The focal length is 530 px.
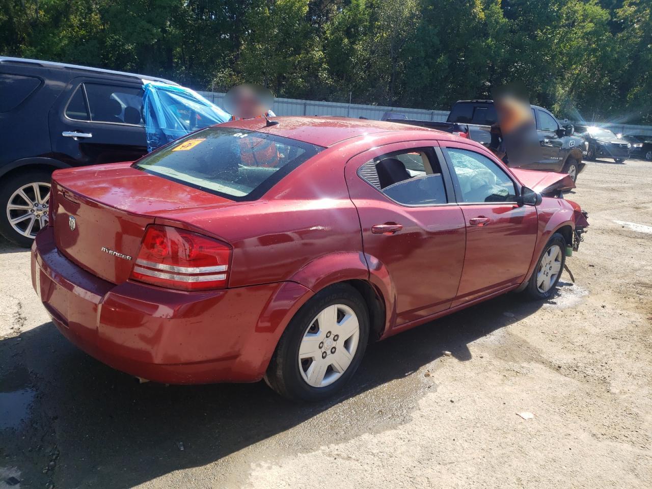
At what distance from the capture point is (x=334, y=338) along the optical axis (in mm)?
3102

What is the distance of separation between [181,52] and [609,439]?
29.0 metres

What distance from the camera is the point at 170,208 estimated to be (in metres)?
2.61

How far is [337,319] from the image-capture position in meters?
3.11

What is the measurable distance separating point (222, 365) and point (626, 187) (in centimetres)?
1491

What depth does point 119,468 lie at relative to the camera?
2477 millimetres

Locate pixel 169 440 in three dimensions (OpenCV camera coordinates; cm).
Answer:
(-80, 101, 272)

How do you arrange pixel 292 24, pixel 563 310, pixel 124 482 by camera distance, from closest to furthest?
pixel 124 482, pixel 563 310, pixel 292 24

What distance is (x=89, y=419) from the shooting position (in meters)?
2.81

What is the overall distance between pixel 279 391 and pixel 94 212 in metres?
1.39

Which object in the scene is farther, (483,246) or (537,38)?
(537,38)

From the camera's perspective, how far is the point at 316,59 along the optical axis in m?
27.8

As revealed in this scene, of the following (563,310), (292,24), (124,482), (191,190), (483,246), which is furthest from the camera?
(292,24)

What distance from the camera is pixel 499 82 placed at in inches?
1216

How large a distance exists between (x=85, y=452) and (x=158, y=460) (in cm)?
36

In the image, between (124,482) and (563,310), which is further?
(563,310)

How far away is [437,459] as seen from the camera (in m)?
2.76

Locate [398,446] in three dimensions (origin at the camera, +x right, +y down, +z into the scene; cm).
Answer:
(39, 108, 284)

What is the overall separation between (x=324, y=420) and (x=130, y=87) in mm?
4770

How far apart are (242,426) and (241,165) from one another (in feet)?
4.93

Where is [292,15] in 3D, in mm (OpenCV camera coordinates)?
(-1688, -11434, 26422)

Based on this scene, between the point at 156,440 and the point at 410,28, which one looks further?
the point at 410,28

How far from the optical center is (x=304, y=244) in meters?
2.79
